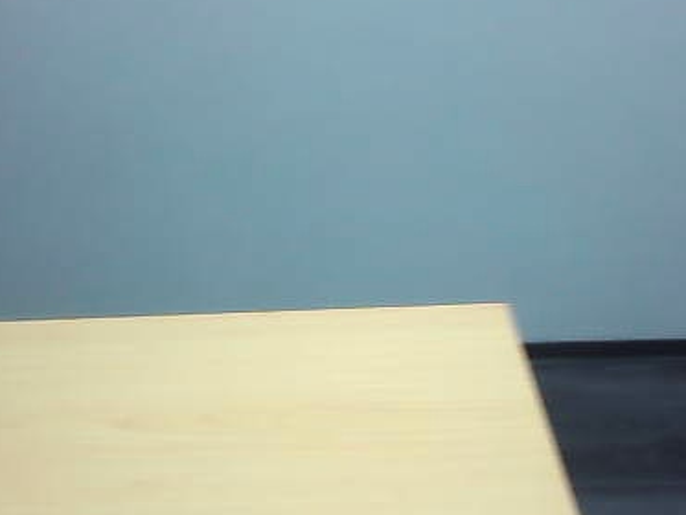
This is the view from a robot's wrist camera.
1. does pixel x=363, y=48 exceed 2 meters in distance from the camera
No
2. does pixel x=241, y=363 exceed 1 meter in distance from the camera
No
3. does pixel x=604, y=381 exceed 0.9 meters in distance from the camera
Yes
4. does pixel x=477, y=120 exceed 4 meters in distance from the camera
No
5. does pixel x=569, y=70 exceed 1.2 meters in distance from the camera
Yes
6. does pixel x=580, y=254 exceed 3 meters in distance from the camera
No
